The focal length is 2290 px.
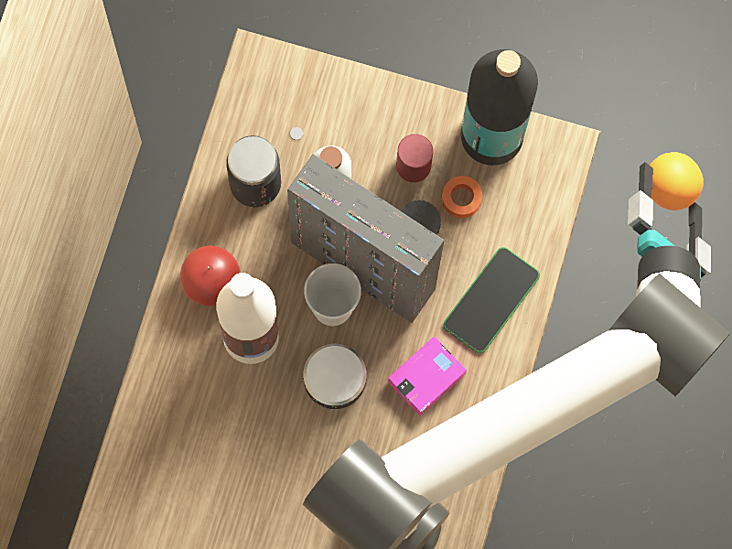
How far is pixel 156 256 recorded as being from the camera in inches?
155.21

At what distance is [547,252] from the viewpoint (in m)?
3.156

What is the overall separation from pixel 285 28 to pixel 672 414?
956 millimetres

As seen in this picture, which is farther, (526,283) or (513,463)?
(513,463)

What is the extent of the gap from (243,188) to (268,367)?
245 millimetres

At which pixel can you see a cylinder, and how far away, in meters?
(414, 157), 3.111 meters

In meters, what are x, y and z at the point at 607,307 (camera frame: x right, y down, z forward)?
(0.414, 0.057, 3.931)

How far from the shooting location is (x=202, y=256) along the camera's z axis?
10.086 ft

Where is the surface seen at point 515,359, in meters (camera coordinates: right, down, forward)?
(0.204, 0.115, 3.119)

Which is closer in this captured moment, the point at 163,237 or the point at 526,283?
the point at 526,283

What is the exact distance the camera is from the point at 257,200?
312.9cm

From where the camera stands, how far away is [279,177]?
3.117 metres

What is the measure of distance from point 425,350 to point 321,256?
19.1 centimetres

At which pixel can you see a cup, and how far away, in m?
(332, 293), 3.134 m

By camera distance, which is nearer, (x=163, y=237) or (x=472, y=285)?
(x=472, y=285)

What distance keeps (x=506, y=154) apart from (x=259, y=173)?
0.348m

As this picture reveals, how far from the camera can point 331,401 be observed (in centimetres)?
306.6

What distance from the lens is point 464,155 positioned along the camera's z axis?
3.188 m

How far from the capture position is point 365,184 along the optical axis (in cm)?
317.6
